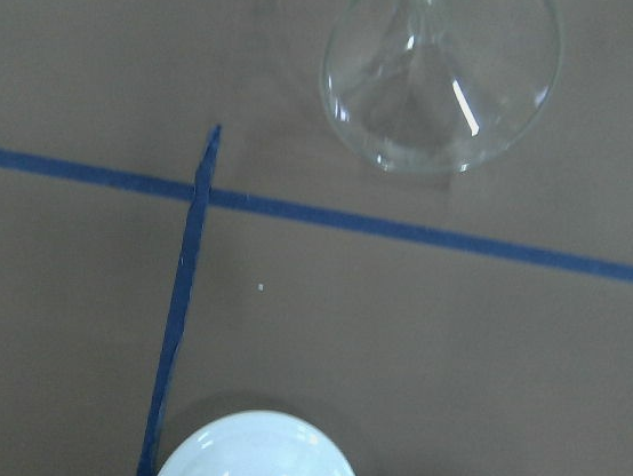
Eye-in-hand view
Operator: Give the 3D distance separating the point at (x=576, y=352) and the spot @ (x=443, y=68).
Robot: A straight line from the point at (x=576, y=352) to the spot @ (x=443, y=68) would be 7.2 in long.
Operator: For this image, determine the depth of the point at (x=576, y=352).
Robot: Measured from the camera, the point at (x=576, y=352) is 11.9 in away.
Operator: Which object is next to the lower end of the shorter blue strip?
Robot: The pale round object is next to it, just to its right.
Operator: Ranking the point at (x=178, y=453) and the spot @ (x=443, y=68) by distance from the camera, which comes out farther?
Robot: Of the point at (x=178, y=453) and the spot @ (x=443, y=68), the one sitting further away is the spot @ (x=443, y=68).
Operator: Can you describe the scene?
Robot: A dull grey-brown surface is marked with two blue lines that cross on the left side. A clear, rounded object sits at the top, and part of a pale round item shows at the bottom. The rest of the surface is mostly bare, apart from a tiny light speck near the middle.
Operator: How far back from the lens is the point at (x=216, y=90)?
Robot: Measured from the camera, the point at (x=216, y=90) is 11.9 in away.
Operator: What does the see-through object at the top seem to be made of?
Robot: Clear glass or plastic
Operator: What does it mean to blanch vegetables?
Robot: Boil briefly, then cool in ice water
